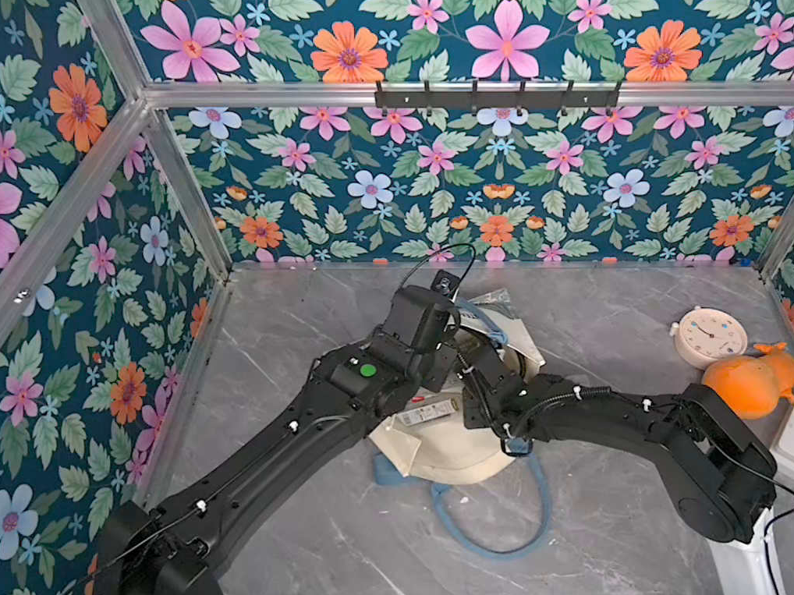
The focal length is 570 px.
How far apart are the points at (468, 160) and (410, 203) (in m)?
0.155
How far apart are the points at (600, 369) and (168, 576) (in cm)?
82.5
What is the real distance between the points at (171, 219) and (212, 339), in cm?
24.4
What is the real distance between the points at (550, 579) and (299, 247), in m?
0.826
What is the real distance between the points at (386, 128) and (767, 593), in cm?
88.5
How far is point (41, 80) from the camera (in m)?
0.754
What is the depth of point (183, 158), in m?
1.063
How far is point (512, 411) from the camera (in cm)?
73.1
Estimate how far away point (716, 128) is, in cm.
101.7
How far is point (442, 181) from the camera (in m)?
1.112
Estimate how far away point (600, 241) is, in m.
1.221
